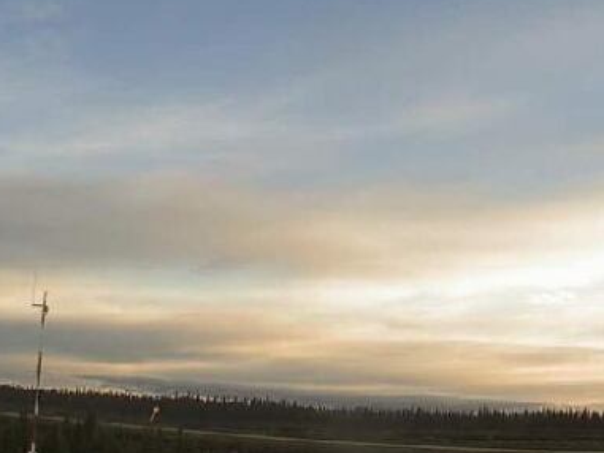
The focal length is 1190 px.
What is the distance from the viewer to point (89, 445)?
5775cm

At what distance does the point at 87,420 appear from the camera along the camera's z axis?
59.8 metres

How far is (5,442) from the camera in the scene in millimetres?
50924

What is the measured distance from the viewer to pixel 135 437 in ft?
223

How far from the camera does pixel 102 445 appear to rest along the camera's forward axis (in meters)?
59.0

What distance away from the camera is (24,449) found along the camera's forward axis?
51.1 m
